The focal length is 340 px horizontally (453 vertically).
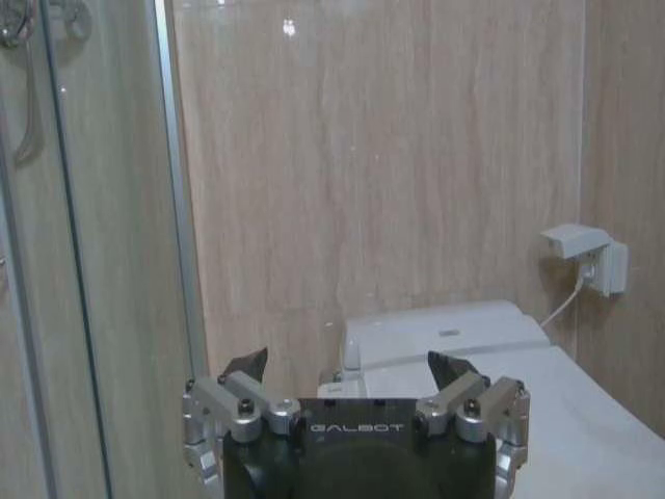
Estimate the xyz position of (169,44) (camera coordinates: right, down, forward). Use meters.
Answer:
(-0.404, -0.385, 0.797)

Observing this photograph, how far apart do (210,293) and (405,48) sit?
0.702m

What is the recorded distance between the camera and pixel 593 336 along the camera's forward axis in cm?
89.6

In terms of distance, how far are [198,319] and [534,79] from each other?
1.017 meters

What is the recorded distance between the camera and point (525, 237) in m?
0.924

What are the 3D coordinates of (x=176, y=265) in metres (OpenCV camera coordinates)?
(-0.400, 0.016, 0.826)

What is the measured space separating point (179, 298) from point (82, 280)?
13.33 inches

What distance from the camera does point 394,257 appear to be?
0.910 m

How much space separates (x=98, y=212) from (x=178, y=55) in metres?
0.350

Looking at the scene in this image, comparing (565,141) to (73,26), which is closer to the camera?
(73,26)

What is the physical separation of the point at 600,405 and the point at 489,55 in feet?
2.202

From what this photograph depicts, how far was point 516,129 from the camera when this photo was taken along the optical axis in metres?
0.893

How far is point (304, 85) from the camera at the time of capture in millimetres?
851

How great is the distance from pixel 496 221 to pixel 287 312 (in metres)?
0.602

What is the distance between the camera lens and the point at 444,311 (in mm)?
768

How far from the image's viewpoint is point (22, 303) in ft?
1.469

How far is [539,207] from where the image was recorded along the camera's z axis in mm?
918

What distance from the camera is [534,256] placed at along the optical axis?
93.0cm

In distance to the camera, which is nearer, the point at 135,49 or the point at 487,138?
the point at 135,49

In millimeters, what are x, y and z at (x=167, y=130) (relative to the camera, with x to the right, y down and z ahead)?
(-413, -231, 808)
